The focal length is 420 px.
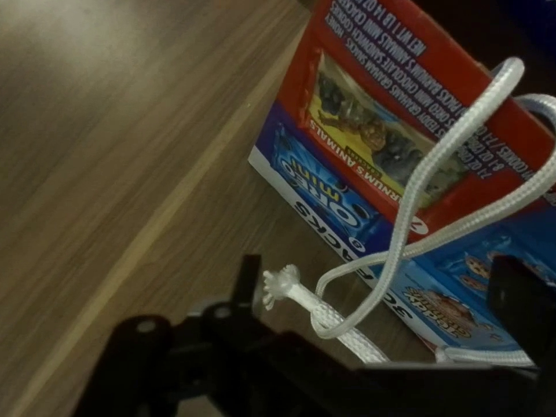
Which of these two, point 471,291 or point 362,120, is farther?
point 471,291

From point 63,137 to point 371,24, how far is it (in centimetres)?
26.0

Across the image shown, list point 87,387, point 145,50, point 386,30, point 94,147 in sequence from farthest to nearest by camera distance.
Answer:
point 145,50 > point 94,147 > point 386,30 > point 87,387

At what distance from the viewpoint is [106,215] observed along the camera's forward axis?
32.1 centimetres

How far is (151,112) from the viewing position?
34.6 centimetres

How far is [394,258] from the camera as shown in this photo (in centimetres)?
18.1

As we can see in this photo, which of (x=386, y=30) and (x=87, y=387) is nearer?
(x=87, y=387)

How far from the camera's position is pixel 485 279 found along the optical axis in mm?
214

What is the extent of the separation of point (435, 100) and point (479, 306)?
0.139m

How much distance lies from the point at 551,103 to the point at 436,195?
2.37 inches

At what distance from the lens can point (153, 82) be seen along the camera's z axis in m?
0.352

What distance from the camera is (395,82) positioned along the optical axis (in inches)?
6.34

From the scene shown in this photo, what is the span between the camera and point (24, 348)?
29.1 centimetres

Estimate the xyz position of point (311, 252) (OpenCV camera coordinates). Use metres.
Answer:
(0.028, 0.037, 0.356)

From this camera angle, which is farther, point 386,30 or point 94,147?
point 94,147

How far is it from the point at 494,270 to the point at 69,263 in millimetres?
276

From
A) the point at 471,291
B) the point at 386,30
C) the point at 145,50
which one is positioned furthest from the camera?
the point at 145,50

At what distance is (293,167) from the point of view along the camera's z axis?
0.945 feet

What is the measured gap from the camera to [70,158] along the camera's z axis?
323 mm

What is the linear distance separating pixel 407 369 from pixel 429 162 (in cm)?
8.0

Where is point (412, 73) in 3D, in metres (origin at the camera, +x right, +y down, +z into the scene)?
(0.049, -0.050, 0.154)

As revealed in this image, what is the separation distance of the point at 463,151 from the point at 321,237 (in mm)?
194

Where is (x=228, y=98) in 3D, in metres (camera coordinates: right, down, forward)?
(-0.042, -0.094, 0.365)
